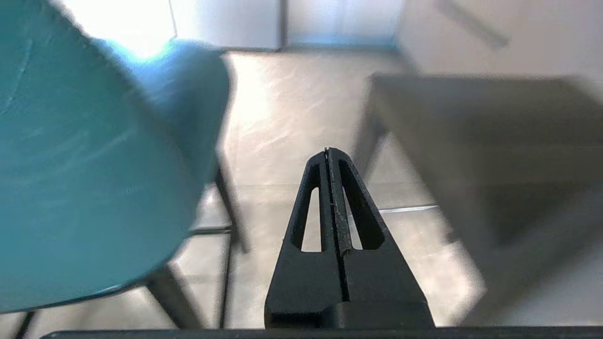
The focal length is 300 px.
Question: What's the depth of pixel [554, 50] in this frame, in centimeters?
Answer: I'd estimate 90.0 centimeters.

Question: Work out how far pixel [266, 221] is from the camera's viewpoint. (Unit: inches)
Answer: The camera is 41.2 inches from pixel [266, 221].

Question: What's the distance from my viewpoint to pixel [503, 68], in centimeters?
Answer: 109.0 centimeters from the camera.

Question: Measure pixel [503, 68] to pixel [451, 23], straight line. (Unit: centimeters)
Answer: Roughly 42.6 centimeters in a straight line.

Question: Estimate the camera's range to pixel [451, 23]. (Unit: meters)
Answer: Close to 1.385 meters.

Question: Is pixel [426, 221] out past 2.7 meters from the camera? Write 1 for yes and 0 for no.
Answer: 0

